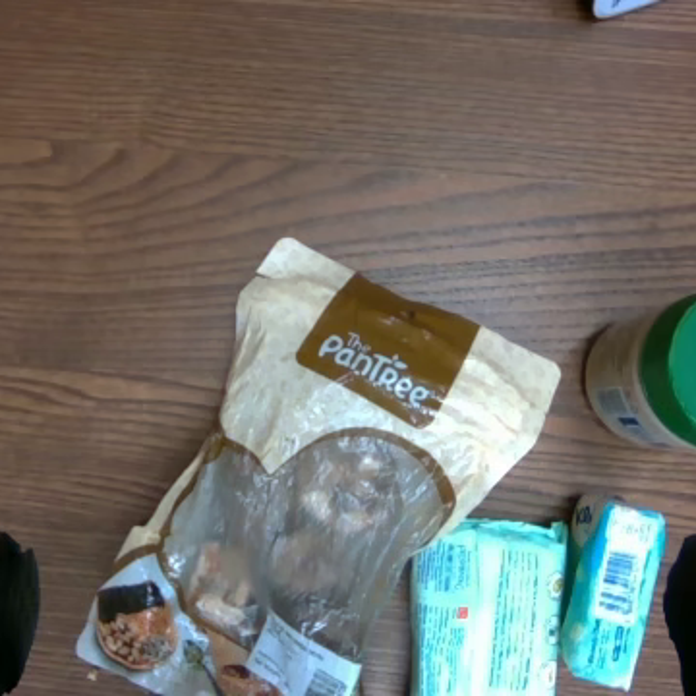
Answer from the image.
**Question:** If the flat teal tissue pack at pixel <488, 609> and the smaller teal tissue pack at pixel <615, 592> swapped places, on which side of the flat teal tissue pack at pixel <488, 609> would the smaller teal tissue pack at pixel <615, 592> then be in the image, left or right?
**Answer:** left

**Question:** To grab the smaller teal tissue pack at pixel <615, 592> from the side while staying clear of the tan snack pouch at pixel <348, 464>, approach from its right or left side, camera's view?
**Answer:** right

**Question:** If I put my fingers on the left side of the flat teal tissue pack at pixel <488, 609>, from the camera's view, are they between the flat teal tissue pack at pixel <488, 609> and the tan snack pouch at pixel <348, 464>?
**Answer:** yes

